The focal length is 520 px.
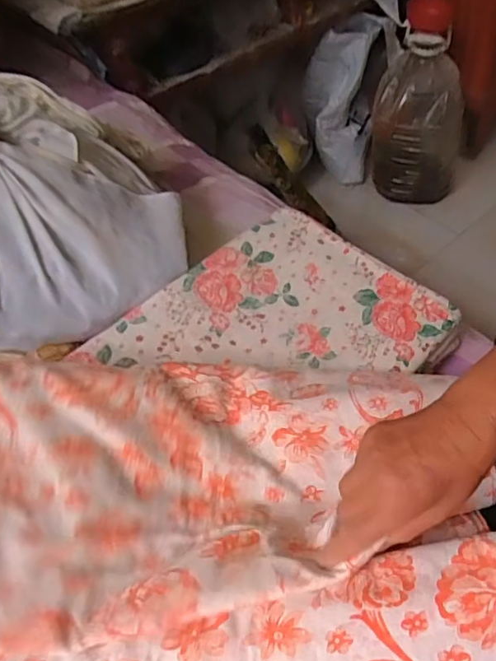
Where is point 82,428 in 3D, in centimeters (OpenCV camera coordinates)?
(-12.8, 8.9, 46.7)

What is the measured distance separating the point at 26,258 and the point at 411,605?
517 mm

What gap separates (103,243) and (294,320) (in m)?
0.224

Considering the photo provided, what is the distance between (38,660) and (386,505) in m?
0.254

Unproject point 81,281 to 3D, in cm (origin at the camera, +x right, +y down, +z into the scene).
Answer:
(-16.7, -4.2, 63.6)

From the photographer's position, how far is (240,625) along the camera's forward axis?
331mm

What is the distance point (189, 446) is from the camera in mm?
472

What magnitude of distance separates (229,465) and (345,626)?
190mm

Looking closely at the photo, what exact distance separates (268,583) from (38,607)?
0.154 meters

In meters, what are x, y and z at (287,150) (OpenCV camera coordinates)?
(0.145, -0.507, 1.613)

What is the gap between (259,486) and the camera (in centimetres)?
45.7

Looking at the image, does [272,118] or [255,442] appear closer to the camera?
[255,442]

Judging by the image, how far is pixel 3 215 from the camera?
61.2 centimetres

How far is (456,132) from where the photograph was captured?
64.96 inches

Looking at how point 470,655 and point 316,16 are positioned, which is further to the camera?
point 316,16

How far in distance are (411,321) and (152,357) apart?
302 millimetres

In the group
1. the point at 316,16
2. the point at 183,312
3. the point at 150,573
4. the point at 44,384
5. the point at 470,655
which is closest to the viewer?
the point at 470,655

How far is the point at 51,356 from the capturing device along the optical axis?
2.191 feet

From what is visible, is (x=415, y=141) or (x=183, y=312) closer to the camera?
(x=183, y=312)

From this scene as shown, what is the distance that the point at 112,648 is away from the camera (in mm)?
349

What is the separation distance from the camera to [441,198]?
165.7 centimetres

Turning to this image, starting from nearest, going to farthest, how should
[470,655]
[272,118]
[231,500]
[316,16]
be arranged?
1. [470,655]
2. [231,500]
3. [316,16]
4. [272,118]

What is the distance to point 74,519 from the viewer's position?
1.355ft
